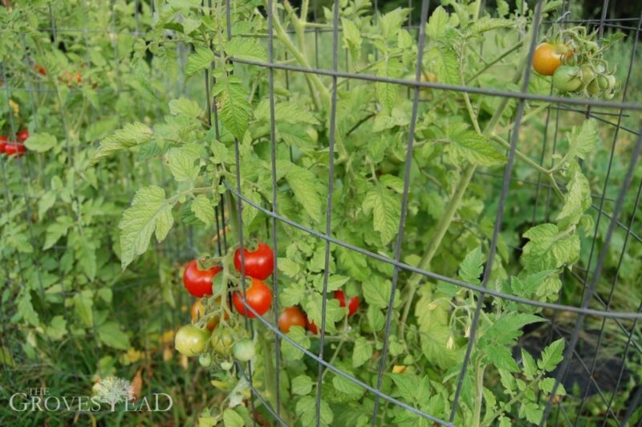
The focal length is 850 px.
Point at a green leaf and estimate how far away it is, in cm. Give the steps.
Location: (144, 222)
Edge pixels: (122, 266), (162, 189)
Size in the image = √((162 − 122)² + (266 − 189)²) = 87 px
Real size ≈ 6.8 cm
Depth = focal length × real size ÷ size in the image = 850 × 6.8 ÷ 87 = 66.4 cm
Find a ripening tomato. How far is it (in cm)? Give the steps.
Location: (256, 262)
Edge pixels: (234, 259), (274, 262)
Size in the image = √((274 − 234)² + (262 − 259)²) = 40 px
Real size ≈ 3.5 cm
Depth = focal length × real size ÷ size in the image = 850 × 3.5 ÷ 40 = 74.4 cm
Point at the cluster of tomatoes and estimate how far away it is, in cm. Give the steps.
Location: (217, 308)
Edge pixels: (176, 334), (357, 297)
Size in the image = √((357 − 176)² + (334 − 297)²) = 185 px
Real size ≈ 16.2 cm
Depth = focal length × real size ÷ size in the image = 850 × 16.2 ÷ 185 = 74.4 cm
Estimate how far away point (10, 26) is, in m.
0.898
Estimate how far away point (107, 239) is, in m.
1.062
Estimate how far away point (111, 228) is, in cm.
106.9
